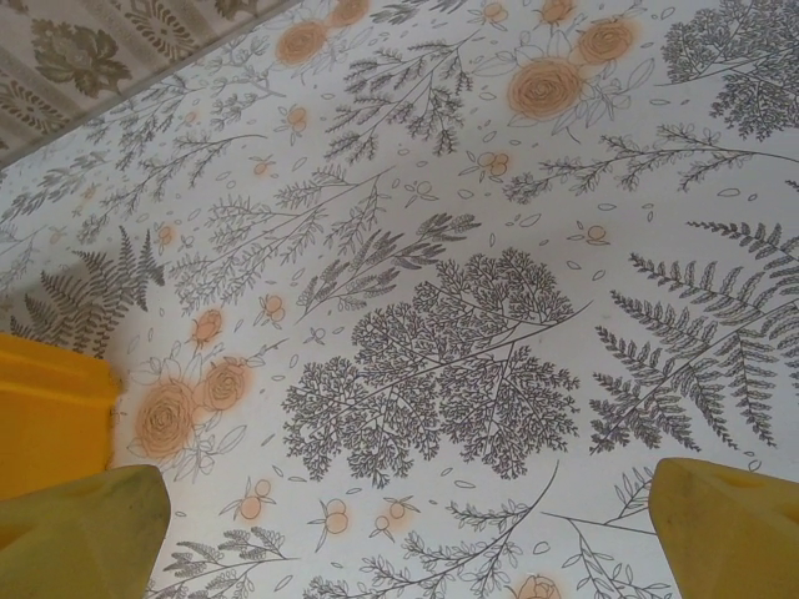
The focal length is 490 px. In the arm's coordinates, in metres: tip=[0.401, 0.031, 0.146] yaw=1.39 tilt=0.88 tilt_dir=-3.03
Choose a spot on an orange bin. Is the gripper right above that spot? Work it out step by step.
Orange bin: pixel (59, 393)
Where the gripper would land: (508, 490)
Gap right in the image ≈ -0.213 m
Gap up in the image ≈ 0.049 m
Image right, in the arm's axes = (cos(yaw), sin(yaw)) = (cos(1.39), sin(1.39)) = (0.180, 0.984)
Image up, in the arm's axes = (-sin(yaw), cos(yaw)) = (-0.984, 0.180)
Move = gap right * image right + gap up * image up = -0.213 * (0.180, 0.984) + 0.049 * (-0.984, 0.180) = (-0.087, -0.201) m
Goal = tip + move = (0.401, 0.031) + (-0.087, -0.201) = (0.314, -0.170) m
Length of the move = sqrt((-0.087)^2 + (-0.201)^2) = 0.219 m
Lined up (within 0.02 m)? 0.219 >= 0.02, so no
